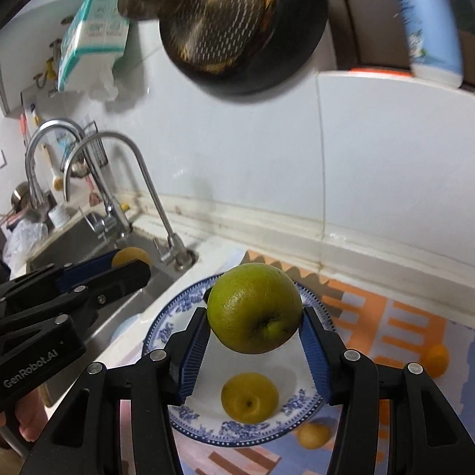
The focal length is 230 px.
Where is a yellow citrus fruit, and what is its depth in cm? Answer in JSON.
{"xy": [254, 312], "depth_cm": 9.3}
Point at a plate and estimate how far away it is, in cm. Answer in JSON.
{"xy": [203, 419], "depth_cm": 16.4}
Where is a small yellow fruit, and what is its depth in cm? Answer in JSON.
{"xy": [250, 396], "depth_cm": 14.8}
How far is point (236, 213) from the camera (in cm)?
36.4
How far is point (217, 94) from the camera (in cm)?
24.0
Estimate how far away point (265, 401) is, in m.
0.147
